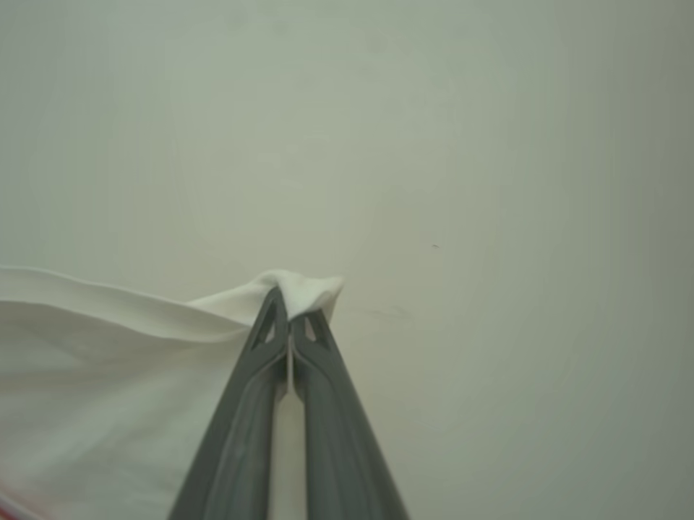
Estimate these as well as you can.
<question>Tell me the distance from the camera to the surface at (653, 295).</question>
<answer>52.9 centimetres</answer>
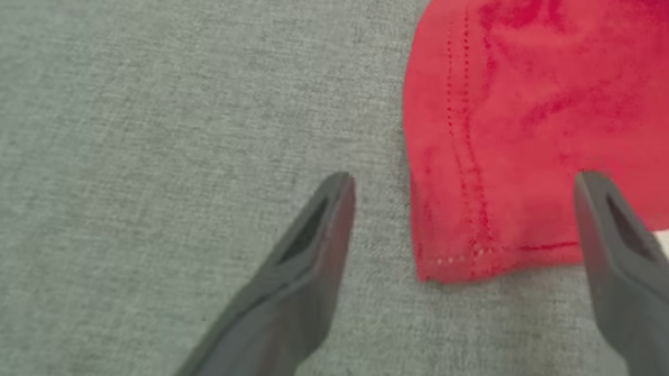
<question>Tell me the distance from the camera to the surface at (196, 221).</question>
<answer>14.1 centimetres</answer>
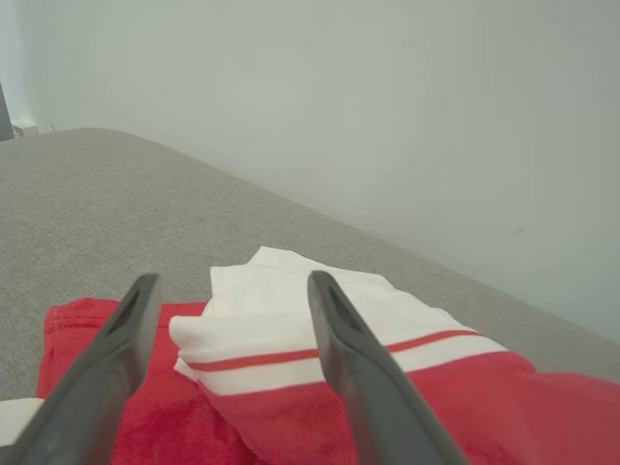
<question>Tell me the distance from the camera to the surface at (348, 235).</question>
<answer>33.0 centimetres</answer>
